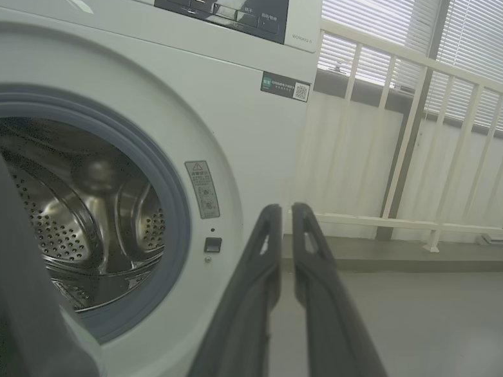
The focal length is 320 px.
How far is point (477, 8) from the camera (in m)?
1.716
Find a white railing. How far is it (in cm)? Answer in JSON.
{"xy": [446, 196], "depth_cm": 184.4}
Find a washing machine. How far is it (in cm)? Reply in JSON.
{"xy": [128, 37], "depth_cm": 33.7}
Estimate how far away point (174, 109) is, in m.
0.381
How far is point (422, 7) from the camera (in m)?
1.603
